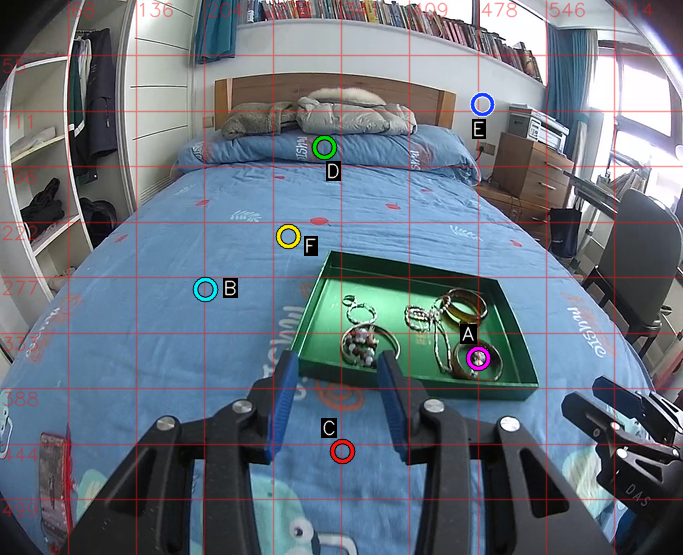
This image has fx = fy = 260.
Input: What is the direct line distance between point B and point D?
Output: 0.967 m
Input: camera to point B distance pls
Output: 0.380 m
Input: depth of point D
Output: 1.082 m
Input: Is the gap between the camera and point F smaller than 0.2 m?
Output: no
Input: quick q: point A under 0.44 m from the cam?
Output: yes
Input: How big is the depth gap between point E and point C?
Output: 1.106 m
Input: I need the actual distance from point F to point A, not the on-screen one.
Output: 0.413 m
